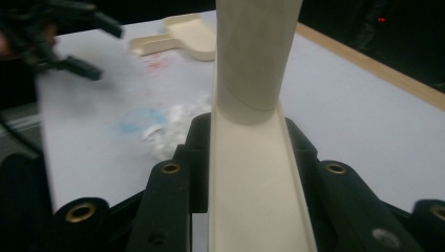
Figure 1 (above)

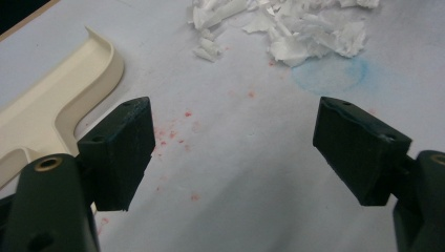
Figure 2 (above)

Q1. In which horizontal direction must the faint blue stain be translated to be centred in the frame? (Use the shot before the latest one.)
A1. right

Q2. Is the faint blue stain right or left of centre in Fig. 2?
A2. right

